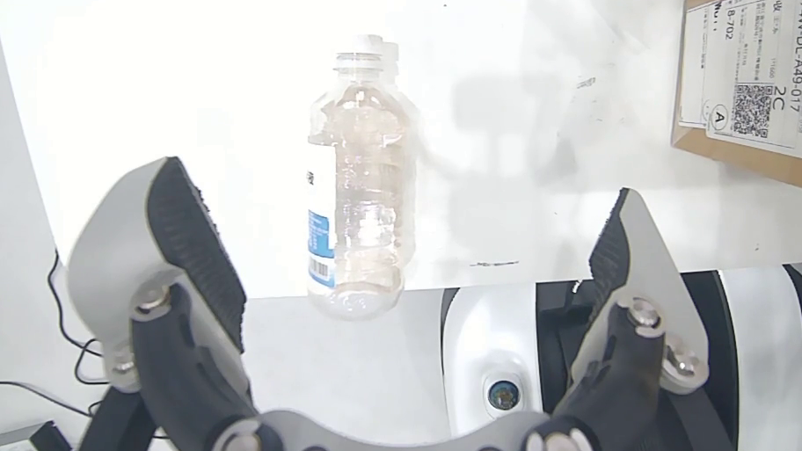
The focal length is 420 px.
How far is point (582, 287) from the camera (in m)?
0.742
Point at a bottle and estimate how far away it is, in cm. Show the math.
Pixel: (361, 127)
Endpoints: (352, 318), (362, 36)
Size in pixels = sqrt((362 - 352)**2 + (318 - 36)**2) = 282 px
Actual size ~ 18.9 cm
Depth = focal length * actual size / size in pixels = 420 * 18.9 / 282 = 28.1 cm
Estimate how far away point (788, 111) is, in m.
0.184
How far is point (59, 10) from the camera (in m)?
0.302
